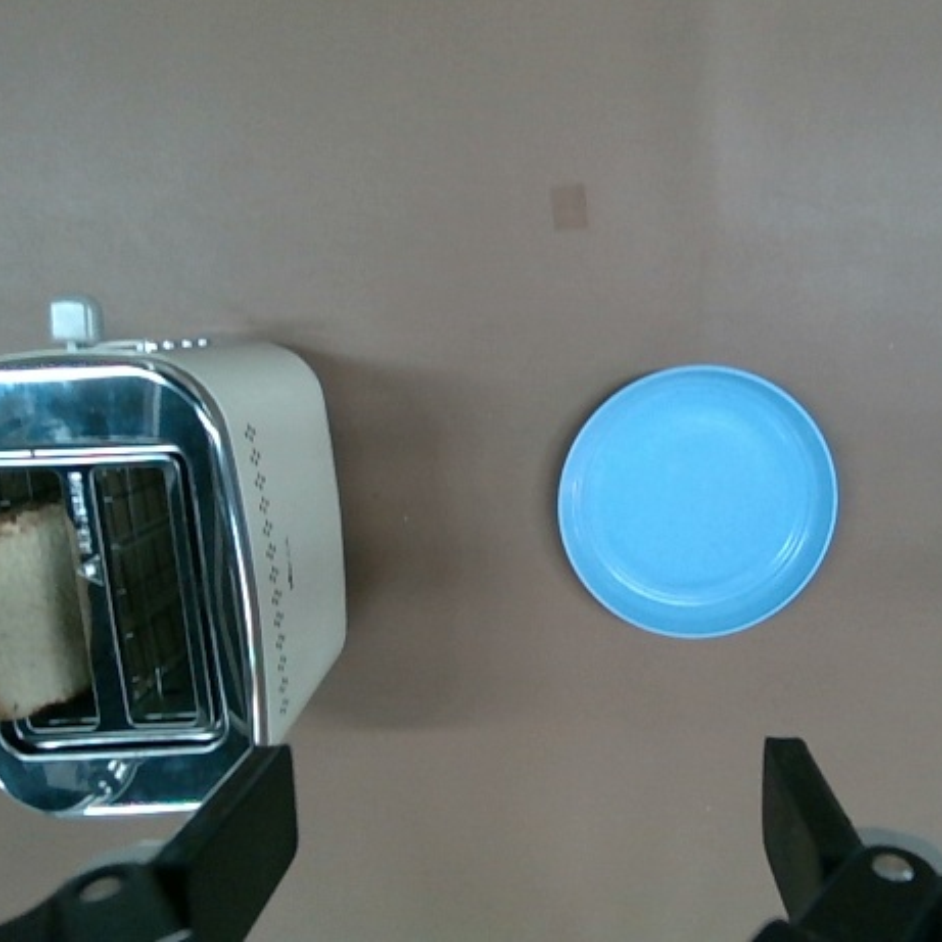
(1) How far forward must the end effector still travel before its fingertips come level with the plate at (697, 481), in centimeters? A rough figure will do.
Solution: Around 41 centimeters to go.
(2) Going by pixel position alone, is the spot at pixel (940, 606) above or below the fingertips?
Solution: The spot at pixel (940, 606) appears above the fingertips in the photo.
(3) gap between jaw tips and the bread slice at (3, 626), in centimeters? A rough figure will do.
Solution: Around 34 centimeters, I'd say.
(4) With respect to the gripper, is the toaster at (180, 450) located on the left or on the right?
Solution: Easy: left.
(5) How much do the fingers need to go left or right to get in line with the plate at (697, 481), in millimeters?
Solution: 91 millimeters right to line up with the plate at (697, 481).
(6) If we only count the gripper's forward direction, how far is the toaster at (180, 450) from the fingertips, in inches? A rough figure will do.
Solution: 9 inches.
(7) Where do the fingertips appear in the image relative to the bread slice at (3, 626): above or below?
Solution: In the image, the fingertips are below the bread slice at (3, 626).
